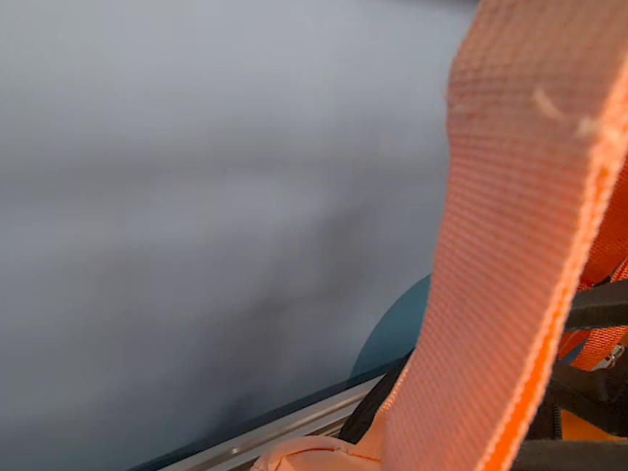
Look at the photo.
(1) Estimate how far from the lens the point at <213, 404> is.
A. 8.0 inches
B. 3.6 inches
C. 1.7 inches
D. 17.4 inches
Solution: D. 17.4 inches
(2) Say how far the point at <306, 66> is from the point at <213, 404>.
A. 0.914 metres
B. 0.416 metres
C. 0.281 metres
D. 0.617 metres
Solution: C. 0.281 metres
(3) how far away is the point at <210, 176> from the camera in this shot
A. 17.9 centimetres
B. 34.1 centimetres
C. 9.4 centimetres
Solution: B. 34.1 centimetres
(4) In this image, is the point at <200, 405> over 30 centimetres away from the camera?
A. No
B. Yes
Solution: B. Yes
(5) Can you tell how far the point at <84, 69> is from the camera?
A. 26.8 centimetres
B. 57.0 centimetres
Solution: A. 26.8 centimetres
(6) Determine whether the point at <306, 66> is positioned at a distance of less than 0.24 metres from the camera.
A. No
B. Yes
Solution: A. No
